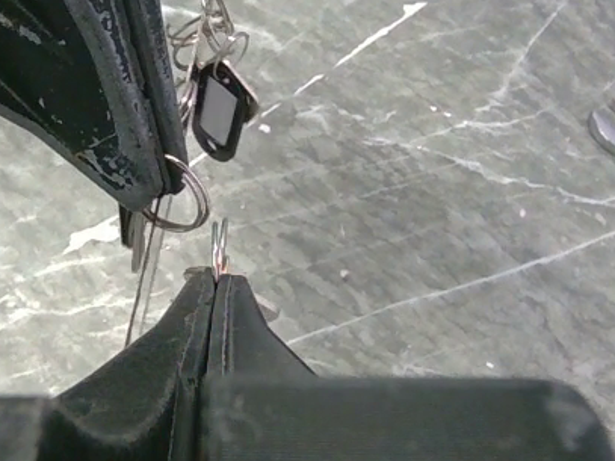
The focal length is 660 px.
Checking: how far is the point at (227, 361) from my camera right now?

Along the camera's viewing axis, the point at (227, 361) is 9.0 centimeters out.

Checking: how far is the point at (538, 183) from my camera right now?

Along the camera's viewing axis, the point at (538, 183) is 45.6 centimeters out.

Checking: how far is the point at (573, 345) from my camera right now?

Along the camera's viewing axis, the point at (573, 345) is 41.1 centimeters out.

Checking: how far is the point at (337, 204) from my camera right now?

Along the camera's viewing axis, the point at (337, 204) is 42.1 centimeters out.

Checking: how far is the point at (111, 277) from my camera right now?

Along the camera's viewing axis, the point at (111, 277) is 37.3 centimeters out.

